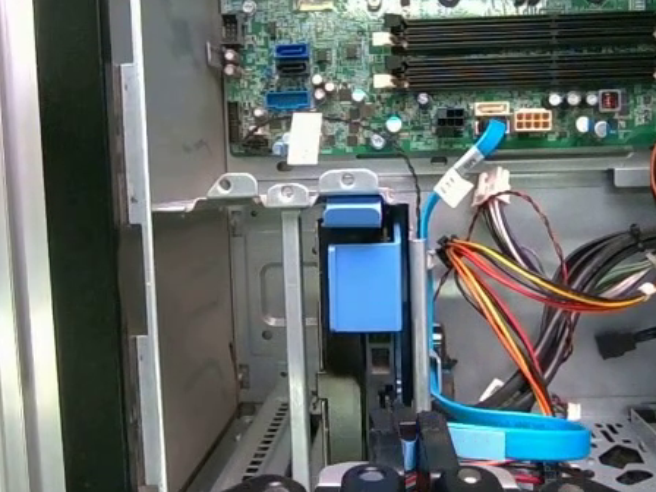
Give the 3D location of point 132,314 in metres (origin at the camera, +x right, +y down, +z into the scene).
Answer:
(-0.055, 0.019, 0.168)

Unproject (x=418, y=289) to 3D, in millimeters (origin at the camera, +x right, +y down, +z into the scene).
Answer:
(28, 13, 178)

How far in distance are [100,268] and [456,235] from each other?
0.20m

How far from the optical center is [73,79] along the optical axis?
157mm

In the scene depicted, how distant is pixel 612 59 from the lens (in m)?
0.28

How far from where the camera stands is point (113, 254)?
0.530 feet

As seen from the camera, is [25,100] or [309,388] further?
[25,100]

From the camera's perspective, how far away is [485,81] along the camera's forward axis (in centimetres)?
28.6

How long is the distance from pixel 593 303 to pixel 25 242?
0.31 meters

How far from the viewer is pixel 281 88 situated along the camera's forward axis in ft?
0.99

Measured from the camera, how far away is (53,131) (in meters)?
0.16

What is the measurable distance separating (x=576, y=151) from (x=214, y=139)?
189mm

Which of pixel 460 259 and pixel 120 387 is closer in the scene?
pixel 120 387

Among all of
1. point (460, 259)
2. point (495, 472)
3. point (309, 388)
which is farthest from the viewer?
point (460, 259)

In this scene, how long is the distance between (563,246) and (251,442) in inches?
7.40

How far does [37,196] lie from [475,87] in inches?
10.14

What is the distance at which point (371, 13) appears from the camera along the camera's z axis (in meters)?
0.29

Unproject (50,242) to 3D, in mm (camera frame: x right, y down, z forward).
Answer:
(-75, -1, 163)

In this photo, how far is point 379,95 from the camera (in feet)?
0.97

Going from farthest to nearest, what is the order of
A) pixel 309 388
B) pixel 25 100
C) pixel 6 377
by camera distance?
pixel 6 377 → pixel 25 100 → pixel 309 388

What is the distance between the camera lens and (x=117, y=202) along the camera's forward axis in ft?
0.54

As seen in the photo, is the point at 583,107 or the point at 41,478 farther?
the point at 41,478

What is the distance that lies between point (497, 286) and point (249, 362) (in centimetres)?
14.5
